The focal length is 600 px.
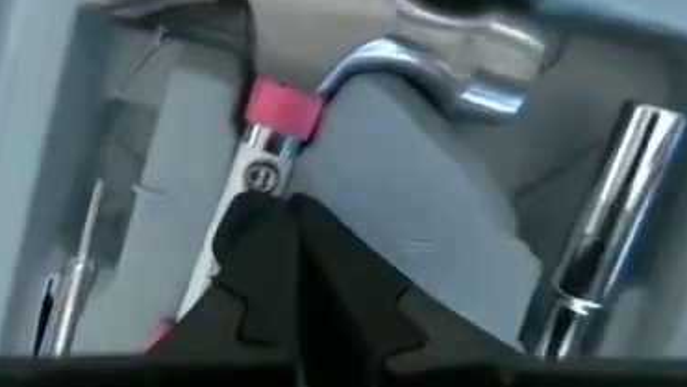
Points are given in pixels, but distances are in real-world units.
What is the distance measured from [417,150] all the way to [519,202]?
0.073ft

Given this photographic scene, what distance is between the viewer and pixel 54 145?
0.10 metres

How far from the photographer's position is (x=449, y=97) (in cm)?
10.6

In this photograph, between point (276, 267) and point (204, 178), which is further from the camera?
point (204, 178)

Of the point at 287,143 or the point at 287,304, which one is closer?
the point at 287,304

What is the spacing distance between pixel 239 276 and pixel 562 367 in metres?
0.04

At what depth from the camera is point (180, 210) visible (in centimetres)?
10.7

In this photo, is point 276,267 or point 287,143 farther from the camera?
point 287,143

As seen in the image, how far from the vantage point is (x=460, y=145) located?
110 mm

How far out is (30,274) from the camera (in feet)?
0.36

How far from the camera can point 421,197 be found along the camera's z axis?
10.7 centimetres

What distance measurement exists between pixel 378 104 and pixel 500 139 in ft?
0.08

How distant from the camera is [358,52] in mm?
101

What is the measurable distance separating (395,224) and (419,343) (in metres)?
0.04

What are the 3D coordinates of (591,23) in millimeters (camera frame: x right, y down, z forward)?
(41, -29, 106)

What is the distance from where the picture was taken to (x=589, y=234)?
11.1cm

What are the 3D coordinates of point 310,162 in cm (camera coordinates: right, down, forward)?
(-0.6, -0.6, 10.7)

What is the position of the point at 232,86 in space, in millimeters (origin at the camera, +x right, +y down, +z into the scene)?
(-20, -19, 104)

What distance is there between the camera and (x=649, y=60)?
11.0 cm

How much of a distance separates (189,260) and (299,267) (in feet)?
0.11

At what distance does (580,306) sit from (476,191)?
0.03 metres
